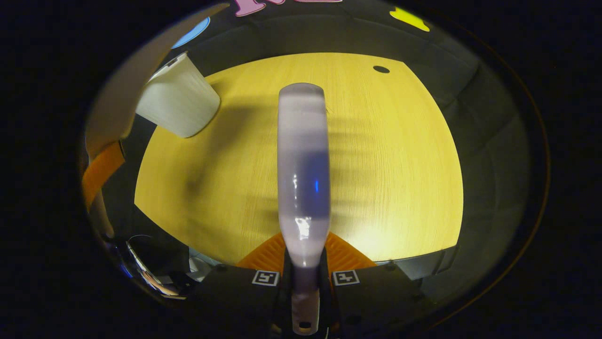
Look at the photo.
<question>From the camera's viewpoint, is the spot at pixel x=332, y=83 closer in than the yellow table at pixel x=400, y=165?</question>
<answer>No</answer>
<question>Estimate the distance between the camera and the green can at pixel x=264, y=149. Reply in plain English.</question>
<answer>This photo doesn't show any green can.</answer>
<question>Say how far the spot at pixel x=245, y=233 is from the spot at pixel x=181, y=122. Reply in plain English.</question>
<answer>Estimated: 28.1 cm.</answer>
